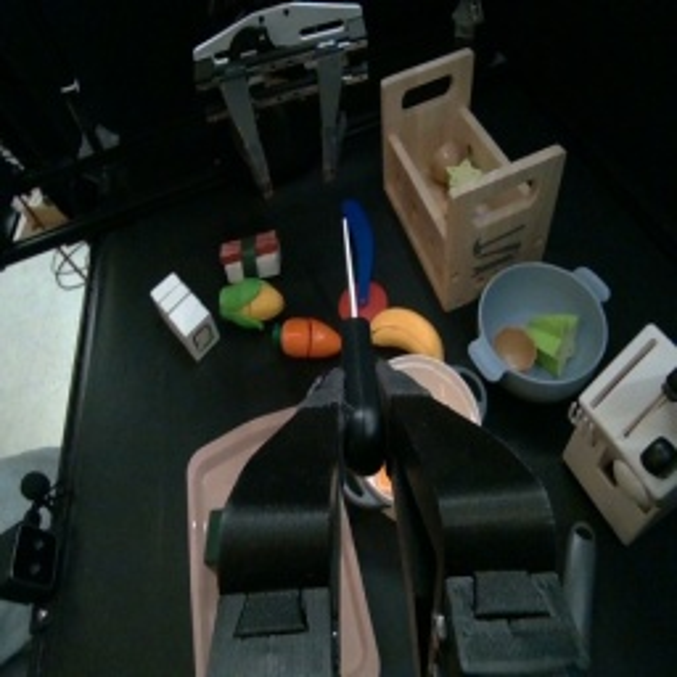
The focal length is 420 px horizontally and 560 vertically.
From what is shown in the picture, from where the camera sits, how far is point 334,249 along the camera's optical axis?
590mm

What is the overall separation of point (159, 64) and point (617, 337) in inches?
29.77

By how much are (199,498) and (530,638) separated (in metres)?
0.408

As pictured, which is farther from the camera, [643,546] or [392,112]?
[392,112]

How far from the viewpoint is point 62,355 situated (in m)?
1.615

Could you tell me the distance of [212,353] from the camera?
1.733 ft

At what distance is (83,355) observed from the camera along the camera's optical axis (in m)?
0.563

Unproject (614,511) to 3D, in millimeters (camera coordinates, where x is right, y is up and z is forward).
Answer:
(232, -111, 347)

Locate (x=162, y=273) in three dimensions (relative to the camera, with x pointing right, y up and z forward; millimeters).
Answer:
(-267, 71, 624)

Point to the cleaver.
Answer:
[353, 271]

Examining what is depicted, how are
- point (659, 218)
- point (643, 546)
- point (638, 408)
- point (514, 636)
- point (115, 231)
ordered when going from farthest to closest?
point (115, 231)
point (659, 218)
point (643, 546)
point (638, 408)
point (514, 636)

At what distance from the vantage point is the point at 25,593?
1.242ft

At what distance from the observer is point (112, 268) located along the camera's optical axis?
651 mm

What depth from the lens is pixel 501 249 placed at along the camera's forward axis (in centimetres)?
47.0

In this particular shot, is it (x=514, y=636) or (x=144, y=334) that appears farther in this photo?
(x=144, y=334)

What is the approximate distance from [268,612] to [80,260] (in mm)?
2213

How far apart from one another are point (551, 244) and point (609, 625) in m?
0.339

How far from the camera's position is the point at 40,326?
1721 mm
